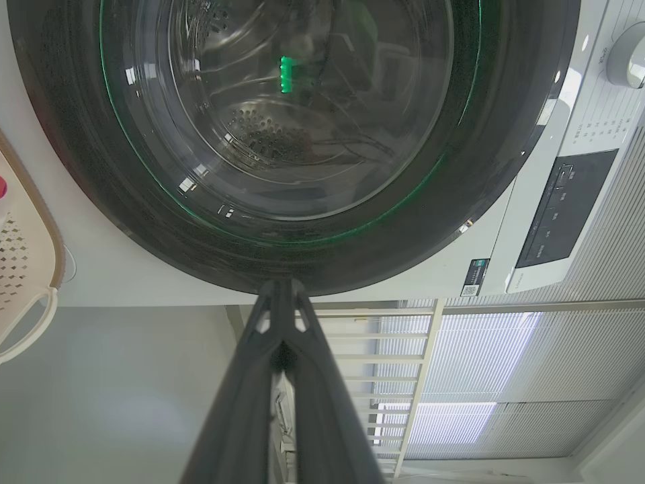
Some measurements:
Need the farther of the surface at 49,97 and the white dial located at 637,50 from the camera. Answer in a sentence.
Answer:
Of the surface at 49,97 and the white dial located at 637,50, the more remote from the camera is the white dial located at 637,50.
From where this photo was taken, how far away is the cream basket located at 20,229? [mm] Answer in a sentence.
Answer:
The camera is separated from the cream basket located at 20,229 by 387 mm.
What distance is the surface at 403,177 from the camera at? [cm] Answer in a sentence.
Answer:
From the viewpoint of this photo, the surface at 403,177 is 37.3 cm away.
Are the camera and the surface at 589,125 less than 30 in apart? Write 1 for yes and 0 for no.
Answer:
1
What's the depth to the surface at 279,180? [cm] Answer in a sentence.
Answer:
The distance from the camera to the surface at 279,180 is 40.9 cm.
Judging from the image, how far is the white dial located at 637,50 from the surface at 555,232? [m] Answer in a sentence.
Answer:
The 3D distance between the white dial located at 637,50 and the surface at 555,232 comes to 0.216 m.
